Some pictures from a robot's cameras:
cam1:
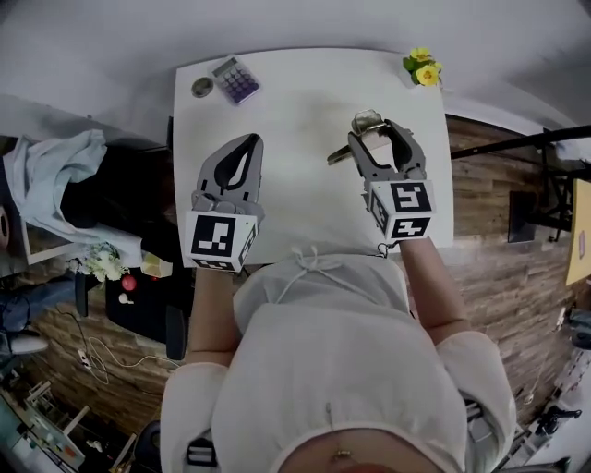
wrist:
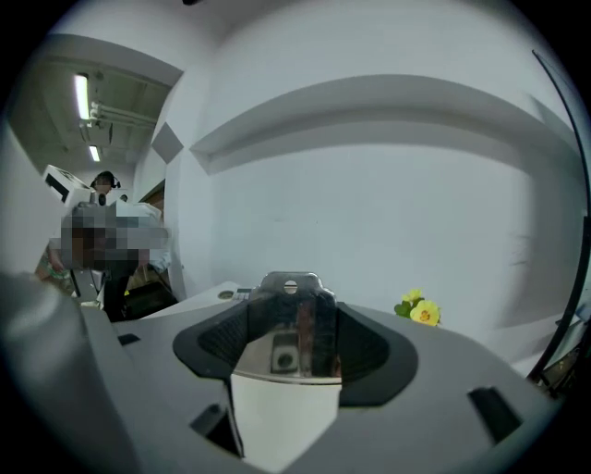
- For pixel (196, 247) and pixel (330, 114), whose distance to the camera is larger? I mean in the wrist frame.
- pixel (196, 247)
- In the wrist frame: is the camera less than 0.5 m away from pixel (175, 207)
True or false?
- false
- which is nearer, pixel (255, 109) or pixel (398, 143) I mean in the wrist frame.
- pixel (398, 143)
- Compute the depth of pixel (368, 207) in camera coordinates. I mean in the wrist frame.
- about 0.437 m
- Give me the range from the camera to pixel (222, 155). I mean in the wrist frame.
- about 0.752 m
